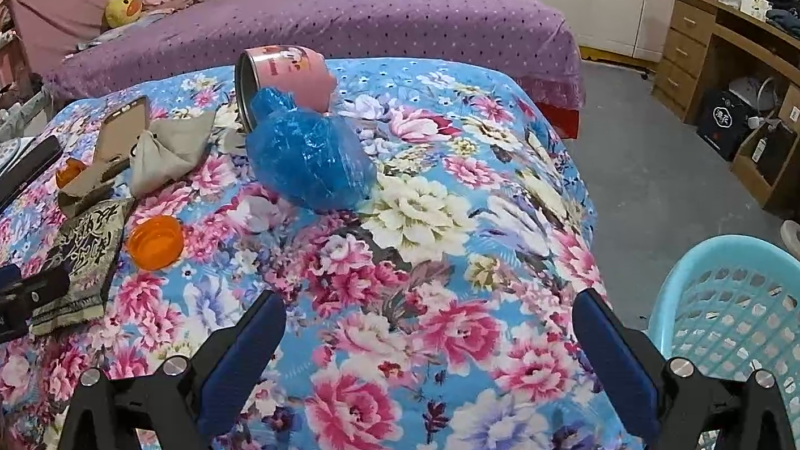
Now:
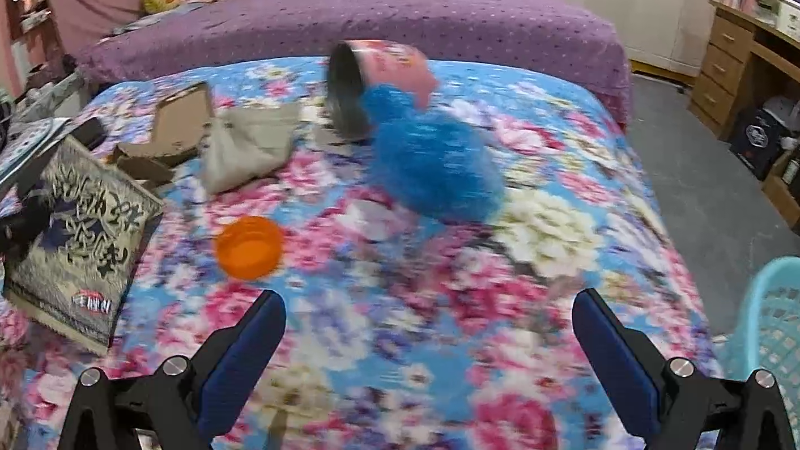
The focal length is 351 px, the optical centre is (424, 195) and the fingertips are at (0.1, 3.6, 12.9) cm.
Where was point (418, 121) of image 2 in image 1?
[284, 118]
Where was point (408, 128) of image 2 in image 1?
[275, 125]
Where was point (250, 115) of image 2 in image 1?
[174, 125]
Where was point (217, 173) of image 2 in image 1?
[138, 180]
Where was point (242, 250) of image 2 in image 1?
[150, 245]
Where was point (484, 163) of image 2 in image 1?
[348, 153]
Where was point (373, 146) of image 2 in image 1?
[249, 145]
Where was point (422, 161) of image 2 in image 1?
[286, 155]
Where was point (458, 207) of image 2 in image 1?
[325, 197]
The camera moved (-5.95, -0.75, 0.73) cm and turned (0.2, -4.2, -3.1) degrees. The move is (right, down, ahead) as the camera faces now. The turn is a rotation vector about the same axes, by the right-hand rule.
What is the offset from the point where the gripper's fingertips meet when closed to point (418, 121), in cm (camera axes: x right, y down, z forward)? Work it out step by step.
Same point in image 1: (284, 118)
Lens distortion: too large to triangulate
Estimated depth ≈ 18.0 cm
Right of the camera = (x - centre x) · depth / focal length = (418 - 424) · 18.0 / 351 = -0.3 cm
Down from the camera = (y - centre y) · depth / focal length = (121 - 195) · 18.0 / 351 = -3.8 cm
From the fingertips = (right, down, depth) - fingertips = (-0.3, -3.8, 18.0) - (0.1, 3.6, 12.9) = (-0.4, -7.4, 5.1) cm
Would the fingertips close on that exact spot? no
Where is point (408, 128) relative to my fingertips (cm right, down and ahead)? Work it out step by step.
Same point in image 1: (275, 125)
Lens distortion: too large to triangulate
Estimated depth ≈ 17.8 cm
Right of the camera = (x - centre x) · depth / focal length = (408 - 424) · 17.8 / 351 = -0.8 cm
Down from the camera = (y - centre y) · depth / focal length = (128 - 195) · 17.8 / 351 = -3.4 cm
From the fingertips = (right, down, depth) - fingertips = (-0.8, -3.4, 17.8) - (0.1, 3.6, 12.9) = (-0.9, -7.0, 4.9) cm
Would the fingertips close on that exact spot? no
